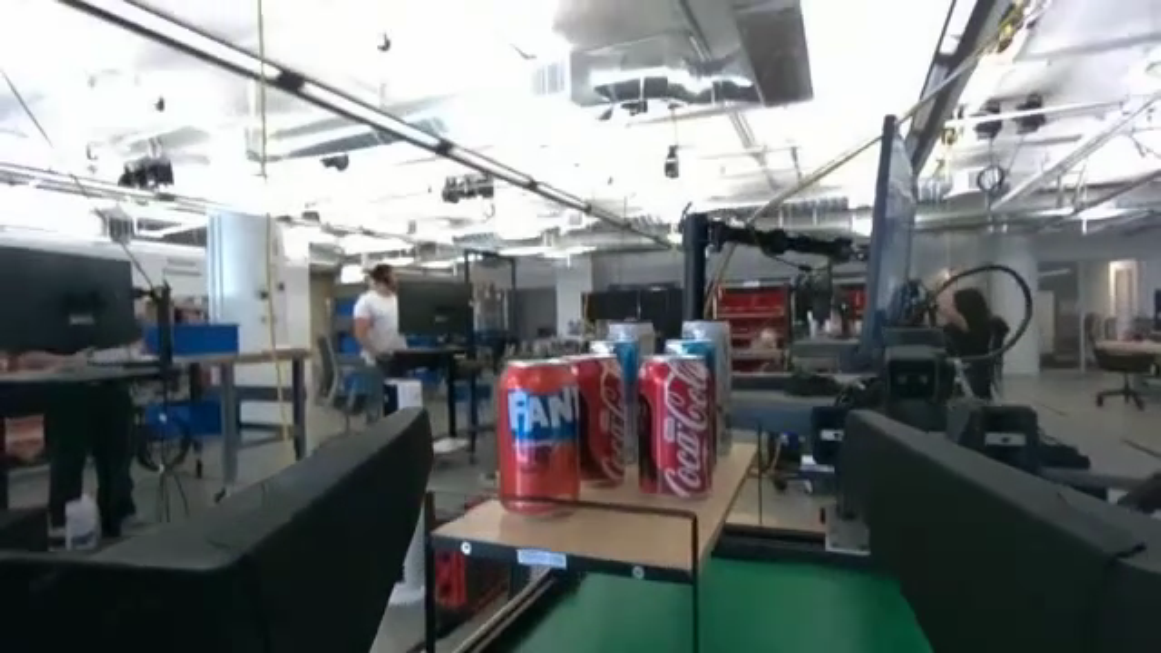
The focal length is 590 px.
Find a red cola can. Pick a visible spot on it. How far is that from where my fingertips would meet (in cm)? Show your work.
Where the fingertips would meet: pixel (640, 435), depth: about 11.0 cm
Red cola can: pixel (675, 381), depth: about 50.5 cm
Ahead = object depth - fingertip depth = 50.5 - 11.0 = 39.5 cm
Right of the fingertips: about 6.7 cm
Down from the fingertips: about 2.3 cm
Distance = sqrt(ahead^2 + right^2 + down^2) = sqrt(39.5^2 + 6.7^2 + 2.3^2) = 40.1 cm
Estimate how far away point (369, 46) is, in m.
2.97
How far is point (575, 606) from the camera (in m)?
0.61
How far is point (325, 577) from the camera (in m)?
0.07
